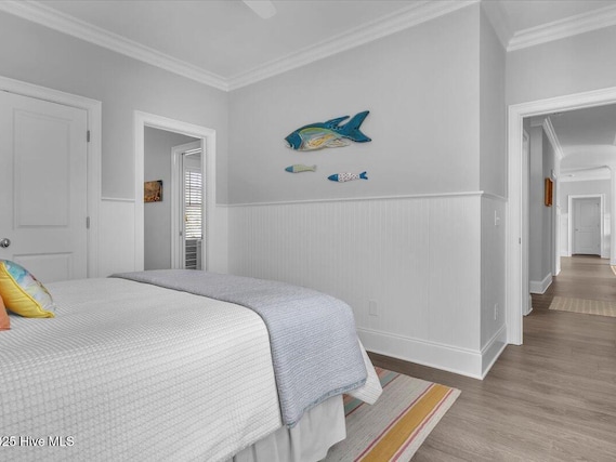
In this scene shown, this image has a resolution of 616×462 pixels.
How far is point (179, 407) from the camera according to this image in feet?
3.52

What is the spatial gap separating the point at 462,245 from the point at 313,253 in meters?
1.32

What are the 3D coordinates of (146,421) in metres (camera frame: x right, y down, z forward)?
(-0.43, 0.50, 1.01)

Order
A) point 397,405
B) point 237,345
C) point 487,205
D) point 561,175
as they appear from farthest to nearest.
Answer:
1. point 561,175
2. point 487,205
3. point 397,405
4. point 237,345

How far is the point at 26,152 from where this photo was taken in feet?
9.24

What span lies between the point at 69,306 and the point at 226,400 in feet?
2.65

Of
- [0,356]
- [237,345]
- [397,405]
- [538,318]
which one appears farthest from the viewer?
[538,318]

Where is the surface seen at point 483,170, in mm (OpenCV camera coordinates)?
(1236, -427, 2602)

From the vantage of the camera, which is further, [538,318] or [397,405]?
[538,318]

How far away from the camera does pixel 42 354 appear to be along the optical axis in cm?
96

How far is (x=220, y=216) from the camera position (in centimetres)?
422

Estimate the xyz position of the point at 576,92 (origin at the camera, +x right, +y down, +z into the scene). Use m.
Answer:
(2.06, -1.06, 2.80)

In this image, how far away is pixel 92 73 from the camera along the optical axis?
10.4 ft

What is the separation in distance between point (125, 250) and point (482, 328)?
299 cm

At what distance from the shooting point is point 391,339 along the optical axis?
294 centimetres

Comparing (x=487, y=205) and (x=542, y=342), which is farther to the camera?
(x=542, y=342)

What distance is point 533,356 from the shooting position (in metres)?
2.89

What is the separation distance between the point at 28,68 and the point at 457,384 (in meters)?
3.76

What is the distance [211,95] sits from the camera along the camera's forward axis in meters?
4.11

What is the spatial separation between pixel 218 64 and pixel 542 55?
2.92 meters

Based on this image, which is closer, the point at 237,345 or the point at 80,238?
the point at 237,345

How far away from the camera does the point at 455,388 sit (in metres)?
2.35

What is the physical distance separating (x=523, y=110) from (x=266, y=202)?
2.44 metres
